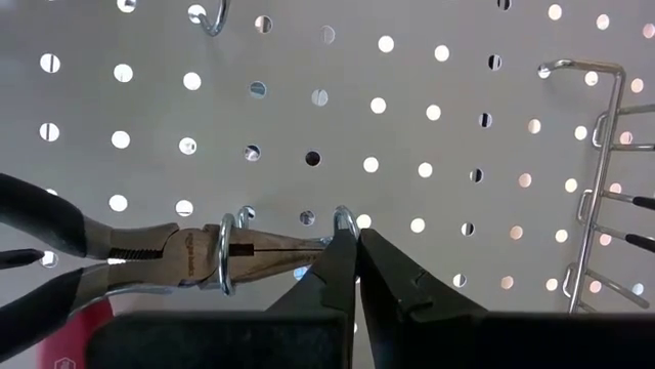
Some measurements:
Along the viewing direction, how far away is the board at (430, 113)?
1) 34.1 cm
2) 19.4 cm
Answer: 2
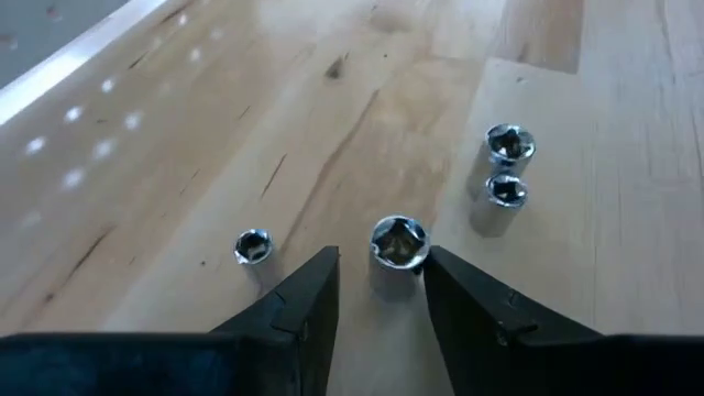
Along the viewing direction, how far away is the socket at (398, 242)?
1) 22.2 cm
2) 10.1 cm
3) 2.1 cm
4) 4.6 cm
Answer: 2
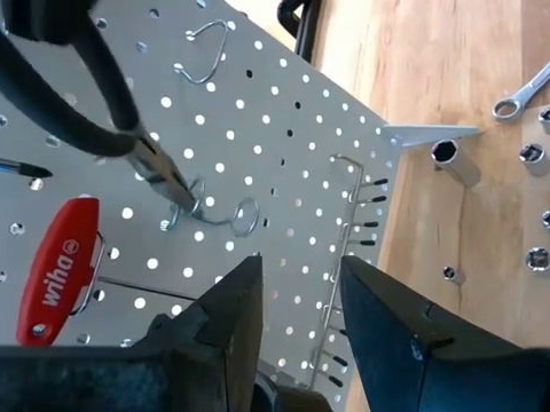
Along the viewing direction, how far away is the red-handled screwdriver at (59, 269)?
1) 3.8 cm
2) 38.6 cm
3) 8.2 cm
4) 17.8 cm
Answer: 4
